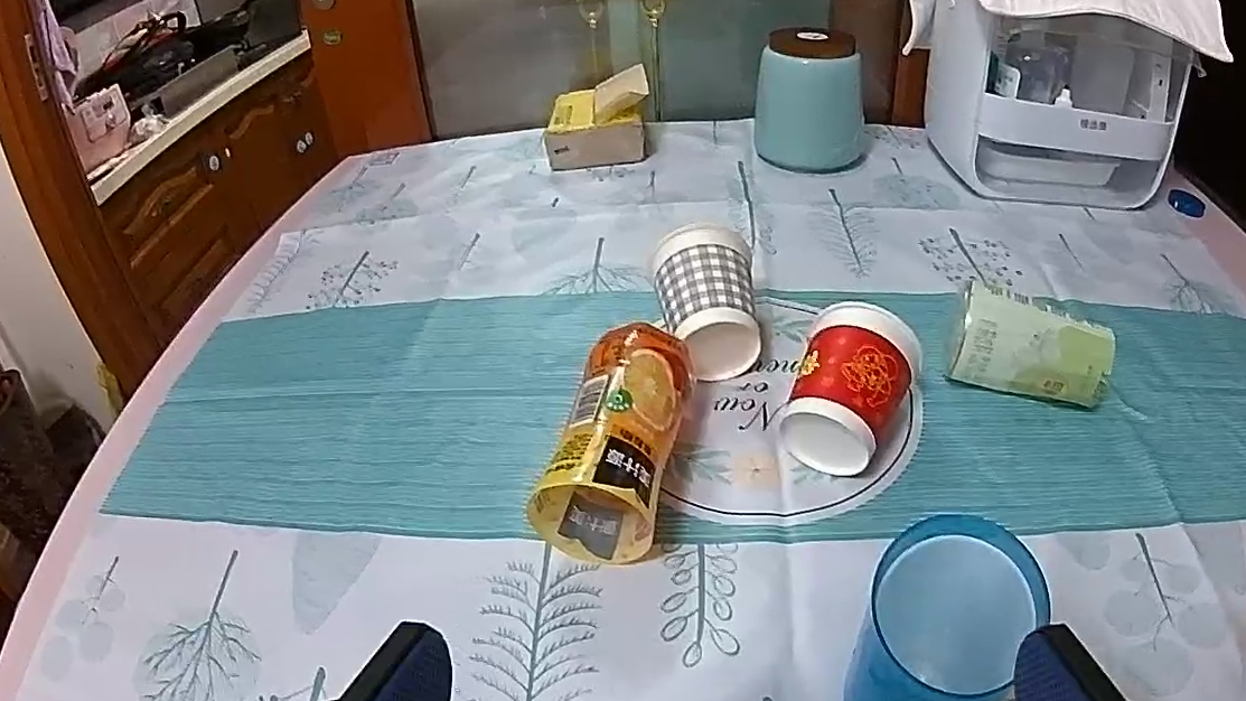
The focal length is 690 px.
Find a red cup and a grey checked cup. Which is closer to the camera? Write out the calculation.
Red cup: at (848, 385), depth: about 35.4 cm
Grey checked cup: at (708, 299), depth: about 40.8 cm
Compare the depths: 35.4 < 40.8
Closer to the camera: red cup
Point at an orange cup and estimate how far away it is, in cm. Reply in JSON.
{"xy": [612, 439], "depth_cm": 32.4}
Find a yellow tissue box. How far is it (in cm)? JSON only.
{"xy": [598, 125], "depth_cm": 64.4}
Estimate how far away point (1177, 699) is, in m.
0.28
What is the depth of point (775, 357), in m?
0.45
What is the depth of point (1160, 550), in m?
0.34
